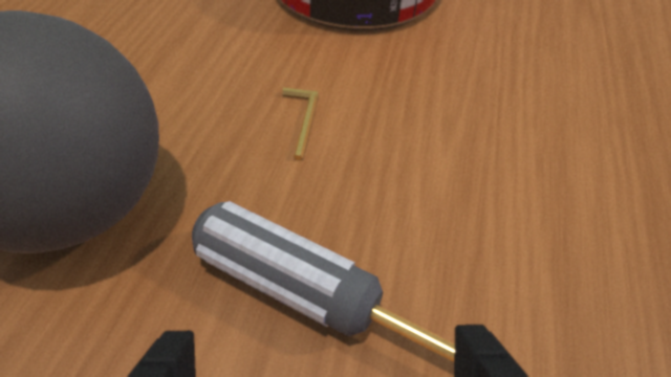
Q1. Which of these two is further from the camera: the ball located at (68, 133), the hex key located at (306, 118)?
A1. the hex key

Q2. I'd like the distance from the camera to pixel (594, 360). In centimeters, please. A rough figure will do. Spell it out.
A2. fifteen centimetres

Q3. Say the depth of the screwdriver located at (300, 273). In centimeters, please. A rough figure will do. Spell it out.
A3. fifteen centimetres

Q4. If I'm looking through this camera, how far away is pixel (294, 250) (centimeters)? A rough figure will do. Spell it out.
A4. fifteen centimetres

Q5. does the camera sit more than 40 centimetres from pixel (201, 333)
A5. nope

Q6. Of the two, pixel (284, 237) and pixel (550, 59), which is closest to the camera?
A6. pixel (284, 237)

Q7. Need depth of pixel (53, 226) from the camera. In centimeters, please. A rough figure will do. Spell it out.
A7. fourteen centimetres

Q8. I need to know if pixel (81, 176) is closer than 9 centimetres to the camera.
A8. nope

